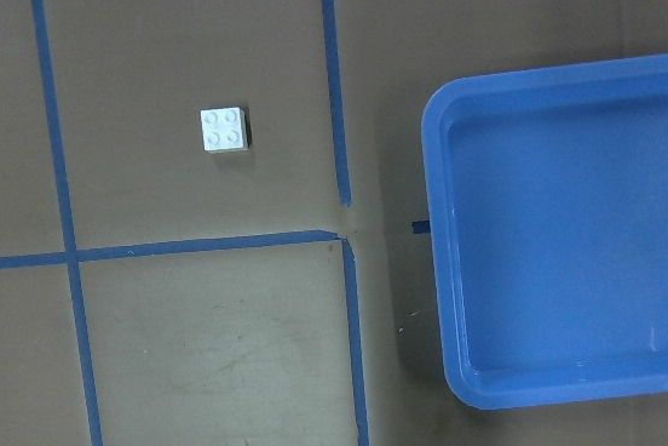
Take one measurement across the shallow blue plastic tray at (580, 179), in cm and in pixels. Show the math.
True span ≈ 26.5 cm
Edges: (575, 65), (607, 397)
Span in pixels = sqrt((607 - 575)^2 + (397 - 65)^2) = 334 px
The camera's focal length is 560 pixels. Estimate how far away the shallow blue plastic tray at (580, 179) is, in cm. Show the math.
Depth = focal length * true span / span in pixels = 560 * 26.5 / 334 = 44.4 cm
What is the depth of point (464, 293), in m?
0.48
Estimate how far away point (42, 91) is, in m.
0.47
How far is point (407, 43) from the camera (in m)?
0.46
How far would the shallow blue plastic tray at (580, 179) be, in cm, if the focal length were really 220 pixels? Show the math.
Depth = focal length * true span / span in pixels = 220 * 26.5 / 334 = 17.5 cm
